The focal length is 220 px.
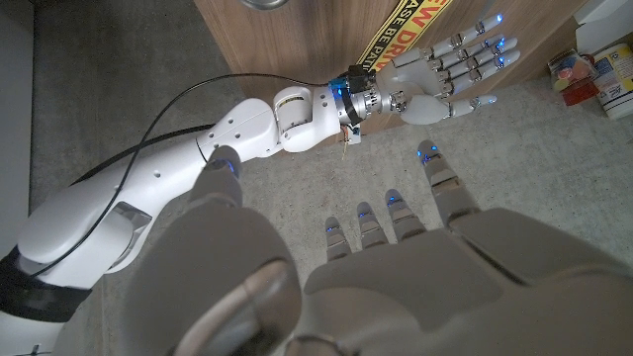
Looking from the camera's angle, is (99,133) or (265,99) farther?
(99,133)

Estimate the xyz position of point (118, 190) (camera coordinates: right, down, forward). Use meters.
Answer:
(-0.265, 0.002, 0.291)

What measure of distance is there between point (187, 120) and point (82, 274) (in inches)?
26.58

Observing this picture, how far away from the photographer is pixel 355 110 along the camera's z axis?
0.350 meters

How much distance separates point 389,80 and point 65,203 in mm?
481

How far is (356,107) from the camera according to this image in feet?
1.142

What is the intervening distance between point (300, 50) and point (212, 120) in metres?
0.587

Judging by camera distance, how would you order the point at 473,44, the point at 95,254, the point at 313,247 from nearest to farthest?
the point at 95,254 < the point at 473,44 < the point at 313,247

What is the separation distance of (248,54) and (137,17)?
3.219 feet

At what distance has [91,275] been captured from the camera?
0.296 m

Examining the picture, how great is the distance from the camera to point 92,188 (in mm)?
295

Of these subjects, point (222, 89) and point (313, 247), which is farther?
point (222, 89)

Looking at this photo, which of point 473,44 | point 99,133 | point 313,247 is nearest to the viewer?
point 473,44

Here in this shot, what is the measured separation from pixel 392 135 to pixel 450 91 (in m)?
0.462

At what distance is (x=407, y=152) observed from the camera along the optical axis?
784mm

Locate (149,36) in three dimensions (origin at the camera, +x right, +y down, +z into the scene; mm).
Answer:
(-699, -586, 913)

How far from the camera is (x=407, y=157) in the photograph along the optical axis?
780 mm

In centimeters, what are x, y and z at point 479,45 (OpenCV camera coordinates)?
(24.8, -20.2, 33.7)

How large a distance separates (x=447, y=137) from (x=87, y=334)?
4.360 ft

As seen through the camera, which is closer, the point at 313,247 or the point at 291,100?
the point at 291,100

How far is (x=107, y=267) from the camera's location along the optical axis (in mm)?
307

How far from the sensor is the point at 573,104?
0.758m

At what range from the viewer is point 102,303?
0.701 meters
